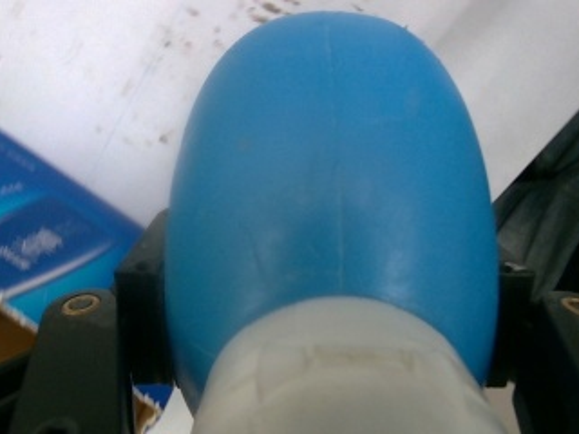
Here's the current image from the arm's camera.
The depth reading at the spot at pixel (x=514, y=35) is 30 cm.
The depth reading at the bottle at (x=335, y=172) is 7 cm.
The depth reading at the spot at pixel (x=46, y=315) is 7 cm.
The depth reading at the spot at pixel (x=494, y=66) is 31 cm.
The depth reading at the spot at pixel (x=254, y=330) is 6 cm.
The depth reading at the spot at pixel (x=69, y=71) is 32 cm.
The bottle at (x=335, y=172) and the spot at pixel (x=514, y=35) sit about 31 cm from each other.
